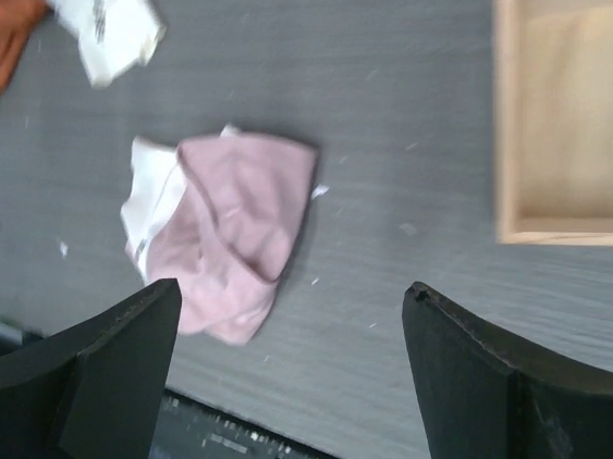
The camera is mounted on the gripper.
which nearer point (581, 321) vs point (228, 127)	point (581, 321)
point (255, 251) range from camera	31.4cm
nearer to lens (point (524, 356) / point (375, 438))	point (524, 356)
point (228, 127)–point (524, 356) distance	27.0cm
